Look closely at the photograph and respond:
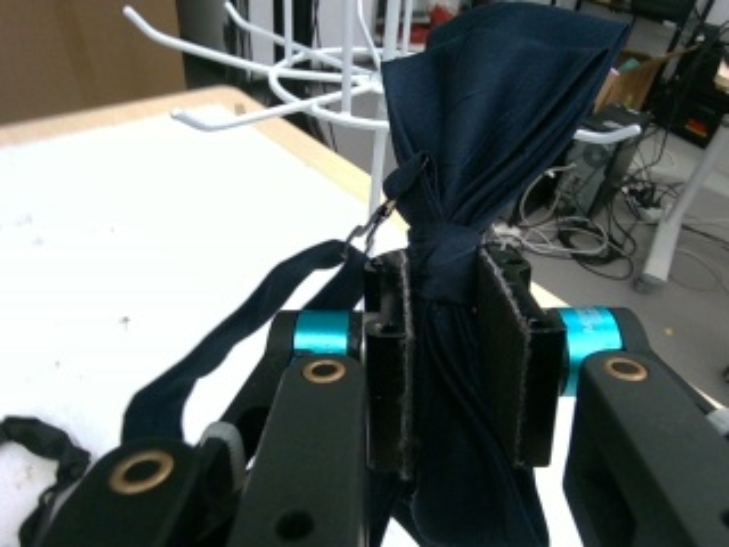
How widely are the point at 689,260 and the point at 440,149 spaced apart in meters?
1.886

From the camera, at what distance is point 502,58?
0.097 m

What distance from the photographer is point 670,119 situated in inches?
93.93

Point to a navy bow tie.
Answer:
(490, 126)

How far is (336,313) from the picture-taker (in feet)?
0.282

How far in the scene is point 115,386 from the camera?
326mm

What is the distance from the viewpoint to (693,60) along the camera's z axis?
2.217 meters

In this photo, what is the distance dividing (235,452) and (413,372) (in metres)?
0.031

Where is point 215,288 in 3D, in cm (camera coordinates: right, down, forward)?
(-11.8, 1.2, 40.0)

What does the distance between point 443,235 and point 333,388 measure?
0.049m

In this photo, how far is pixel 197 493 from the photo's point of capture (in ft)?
0.180

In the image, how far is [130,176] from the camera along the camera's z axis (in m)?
0.511

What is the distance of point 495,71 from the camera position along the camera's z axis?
0.097m

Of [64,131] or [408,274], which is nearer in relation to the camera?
[408,274]

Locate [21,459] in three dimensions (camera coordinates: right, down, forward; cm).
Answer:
(-19.1, 10.4, 28.5)

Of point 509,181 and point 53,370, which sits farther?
point 53,370

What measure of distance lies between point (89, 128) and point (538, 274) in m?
1.272

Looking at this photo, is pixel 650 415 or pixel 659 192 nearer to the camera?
pixel 650 415
